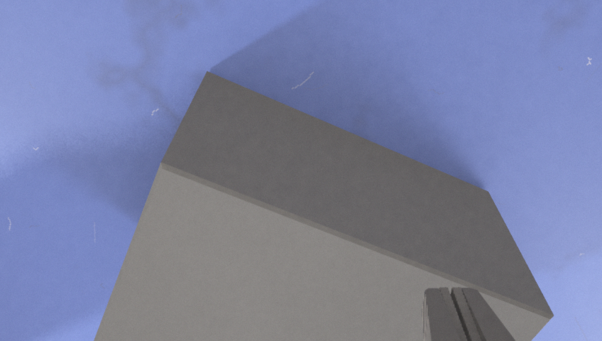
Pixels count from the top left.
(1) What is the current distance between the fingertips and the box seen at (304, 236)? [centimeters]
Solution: 3.1 cm
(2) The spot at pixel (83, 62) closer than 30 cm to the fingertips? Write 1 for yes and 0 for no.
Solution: 1
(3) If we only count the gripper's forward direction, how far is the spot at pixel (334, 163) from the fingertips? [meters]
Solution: 0.045 m
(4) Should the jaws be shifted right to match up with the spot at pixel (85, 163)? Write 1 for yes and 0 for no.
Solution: 0
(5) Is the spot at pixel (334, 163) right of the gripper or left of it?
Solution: Left
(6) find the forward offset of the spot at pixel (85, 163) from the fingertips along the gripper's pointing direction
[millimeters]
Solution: 73 mm
